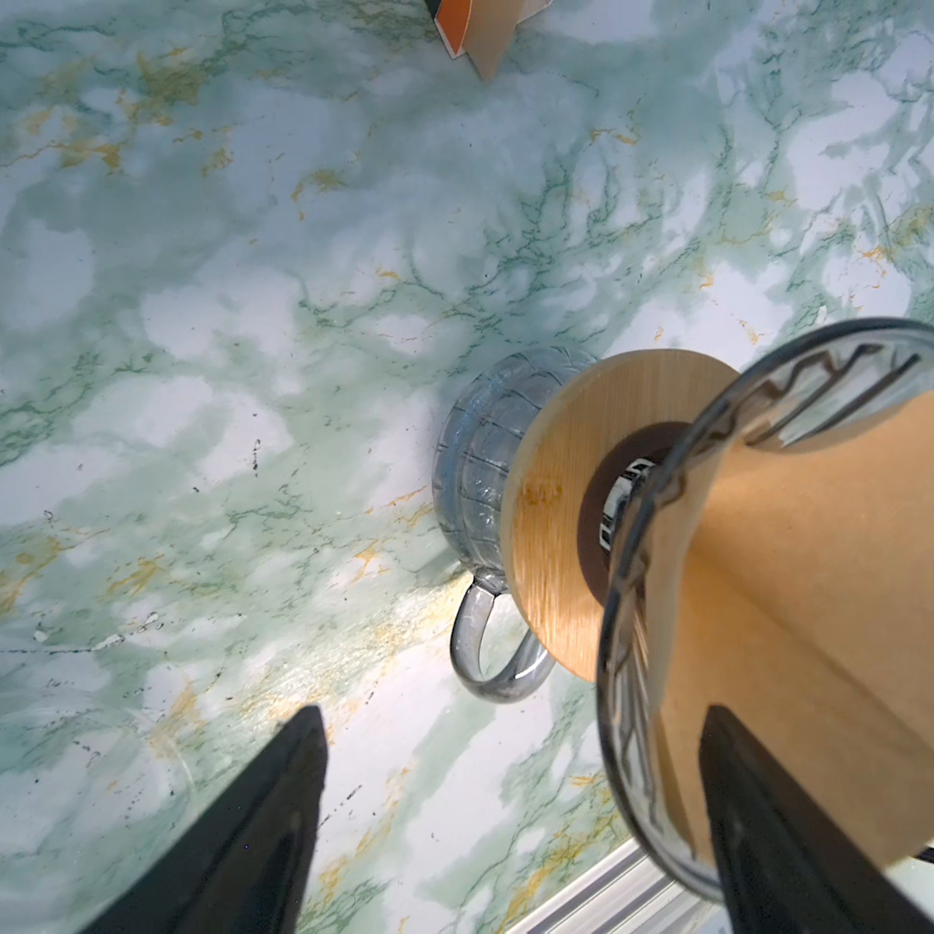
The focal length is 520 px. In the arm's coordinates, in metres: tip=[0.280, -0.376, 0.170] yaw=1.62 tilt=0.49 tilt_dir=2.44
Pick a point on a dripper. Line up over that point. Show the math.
Dripper: at (572, 526)
Going straight down, the gripper lands at: (388, 511)
Offset right in the image ≈ 0.038 m
Offset up in the image ≈ 0.018 m (measured parallel to the ground, though from here the point appears below the landing spot)
Image right, in the arm's axes = (cos(yaw), sin(yaw)) = (cos(1.62), sin(1.62)) = (-0.049, 0.999)
Image up, in the arm's axes = (-sin(yaw), cos(yaw)) = (-0.999, -0.049)
Move = offset right × image right + offset up × image up = 0.038 × (-0.049, 0.999) + 0.018 × (-0.999, -0.049) = (-0.020, 0.037) m
Goal = tip + move = (0.280, -0.376) + (-0.020, 0.037) = (0.260, -0.339) m
Length of the move = √((-0.020)² + 0.037²) = 0.042 m
Lined up to begin with (within 0.02 m)? 0.042 ≥ 0.02, so no
